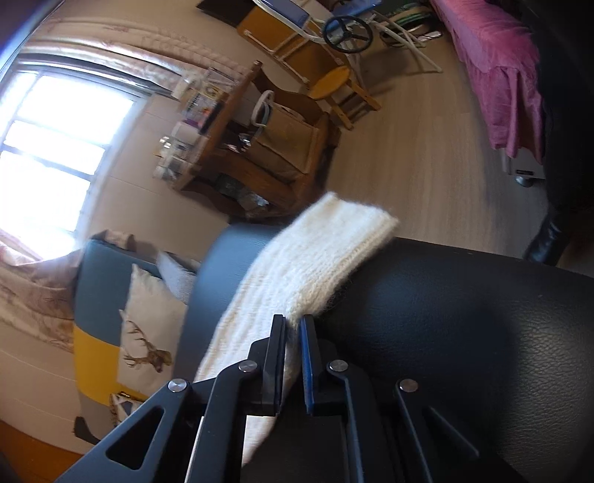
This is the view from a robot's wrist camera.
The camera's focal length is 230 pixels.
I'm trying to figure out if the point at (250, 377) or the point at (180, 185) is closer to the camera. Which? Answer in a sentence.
Of the point at (250, 377) and the point at (180, 185), the camera is closer to the point at (250, 377).
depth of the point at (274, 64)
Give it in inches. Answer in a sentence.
The camera sees the point at (274, 64) at a depth of 42.6 inches.
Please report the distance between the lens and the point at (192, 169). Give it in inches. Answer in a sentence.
The depth of the point at (192, 169) is 25.6 inches.
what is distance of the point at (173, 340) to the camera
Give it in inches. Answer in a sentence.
The camera is separated from the point at (173, 340) by 26.5 inches.
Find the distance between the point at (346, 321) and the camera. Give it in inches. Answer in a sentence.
The point at (346, 321) has a depth from the camera of 5.0 inches.
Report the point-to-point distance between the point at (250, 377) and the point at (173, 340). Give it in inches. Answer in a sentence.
In the real scene, the point at (250, 377) and the point at (173, 340) are separated by 29.8 inches, point to point.
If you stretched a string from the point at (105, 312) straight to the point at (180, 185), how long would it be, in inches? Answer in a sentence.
The point at (105, 312) and the point at (180, 185) are 24.8 inches apart.
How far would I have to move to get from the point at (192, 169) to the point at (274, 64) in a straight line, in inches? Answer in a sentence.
The 3D distance between the point at (192, 169) and the point at (274, 64) comes to 42.7 inches.
